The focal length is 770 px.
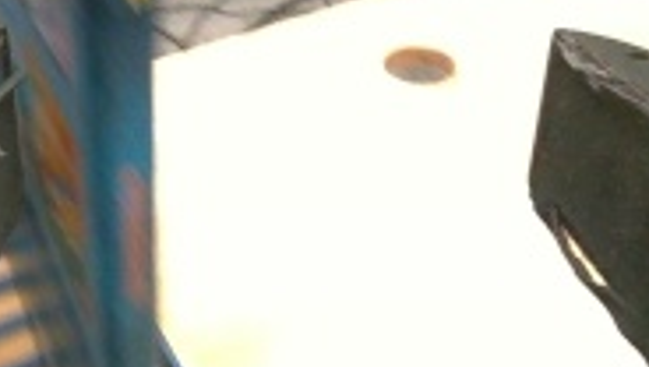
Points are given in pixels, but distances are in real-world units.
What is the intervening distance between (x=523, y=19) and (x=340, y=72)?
0.498 feet

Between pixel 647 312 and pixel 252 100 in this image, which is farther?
pixel 252 100

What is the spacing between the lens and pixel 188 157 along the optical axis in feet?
1.39

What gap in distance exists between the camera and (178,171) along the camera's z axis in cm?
41.5

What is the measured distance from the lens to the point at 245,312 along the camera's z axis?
351 millimetres

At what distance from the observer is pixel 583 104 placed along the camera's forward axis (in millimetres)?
98

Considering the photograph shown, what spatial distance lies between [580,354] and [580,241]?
10.51 inches

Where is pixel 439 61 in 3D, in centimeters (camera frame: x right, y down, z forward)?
(7.4, -8.1, 51.3)

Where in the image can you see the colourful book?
(65, 19)

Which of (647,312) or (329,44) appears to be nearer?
(647,312)

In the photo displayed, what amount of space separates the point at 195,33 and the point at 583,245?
5.411 feet

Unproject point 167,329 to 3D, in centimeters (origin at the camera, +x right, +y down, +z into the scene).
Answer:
(-7.0, 6.4, 34.1)

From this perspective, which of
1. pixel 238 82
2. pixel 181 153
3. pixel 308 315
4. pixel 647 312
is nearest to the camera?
pixel 647 312

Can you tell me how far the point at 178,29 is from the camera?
1.68m

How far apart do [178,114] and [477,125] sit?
0.18 meters

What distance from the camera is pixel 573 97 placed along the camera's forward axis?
100 mm

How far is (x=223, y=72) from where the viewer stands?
48.8 cm

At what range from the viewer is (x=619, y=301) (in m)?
0.10
